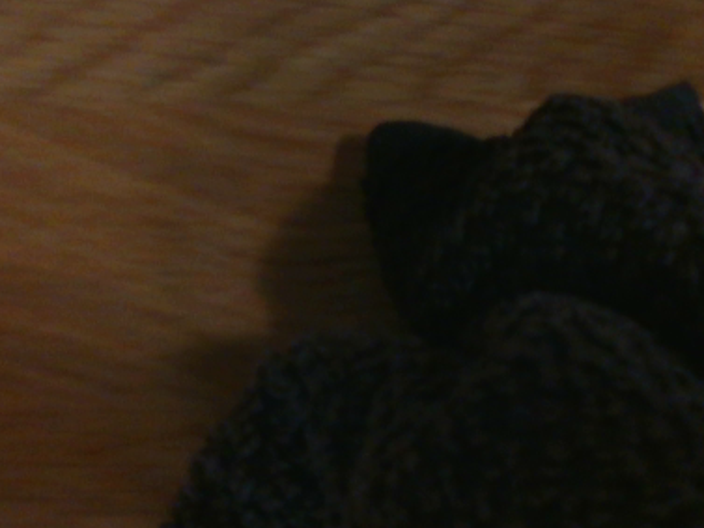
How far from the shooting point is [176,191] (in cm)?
18.9

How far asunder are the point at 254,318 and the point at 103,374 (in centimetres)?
2.6

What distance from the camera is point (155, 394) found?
18.3 centimetres

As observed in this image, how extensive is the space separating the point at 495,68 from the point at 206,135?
2.00 inches

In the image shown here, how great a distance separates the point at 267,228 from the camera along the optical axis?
0.188m

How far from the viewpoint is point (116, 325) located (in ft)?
0.608

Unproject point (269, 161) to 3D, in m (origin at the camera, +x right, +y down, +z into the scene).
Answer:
(-0.014, -0.017, 0.191)

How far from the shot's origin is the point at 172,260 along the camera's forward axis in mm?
187

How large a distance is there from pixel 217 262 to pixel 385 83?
42 mm

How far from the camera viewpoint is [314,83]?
0.193 meters

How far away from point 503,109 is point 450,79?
10 millimetres

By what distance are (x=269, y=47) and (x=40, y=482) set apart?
8.1cm

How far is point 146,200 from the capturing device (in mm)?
189

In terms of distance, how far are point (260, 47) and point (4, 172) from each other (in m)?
0.047

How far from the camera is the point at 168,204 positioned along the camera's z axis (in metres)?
0.189

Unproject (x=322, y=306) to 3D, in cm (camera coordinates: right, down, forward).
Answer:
(-0.5, 0.7, 18.6)

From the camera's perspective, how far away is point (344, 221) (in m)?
0.188

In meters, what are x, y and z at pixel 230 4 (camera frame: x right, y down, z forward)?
(-0.021, -0.045, 0.196)
